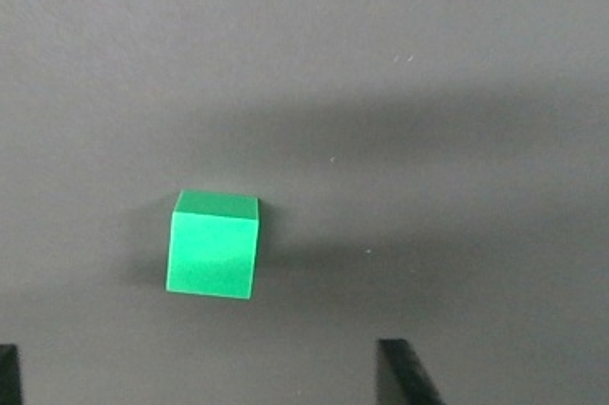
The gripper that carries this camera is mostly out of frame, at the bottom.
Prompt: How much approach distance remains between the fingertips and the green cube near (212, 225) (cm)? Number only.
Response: 9.5

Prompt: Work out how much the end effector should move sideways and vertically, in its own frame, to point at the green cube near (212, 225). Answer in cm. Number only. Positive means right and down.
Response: (-0.1, -2.2)

